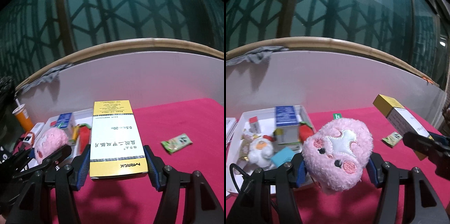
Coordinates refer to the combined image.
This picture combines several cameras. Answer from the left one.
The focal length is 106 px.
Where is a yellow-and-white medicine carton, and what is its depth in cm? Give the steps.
Pixel: (116, 138)
Opposite edges: (91, 140), (139, 135)
Apparent size = sqrt((139 - 91)**2 + (140 - 135)**2) = 48 px
Actual size ~ 5.2 cm
Depth = focal length * actual size / apparent size = 106 * 5.2 / 48 = 11.5 cm
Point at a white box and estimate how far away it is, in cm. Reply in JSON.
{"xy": [82, 114], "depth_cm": 47.7}
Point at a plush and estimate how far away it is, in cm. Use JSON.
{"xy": [51, 143], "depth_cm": 12.6}
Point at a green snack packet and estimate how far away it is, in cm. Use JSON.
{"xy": [177, 143], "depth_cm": 26.4}
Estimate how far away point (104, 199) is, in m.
0.189
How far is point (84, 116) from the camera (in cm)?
48.2
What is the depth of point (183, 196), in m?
0.150
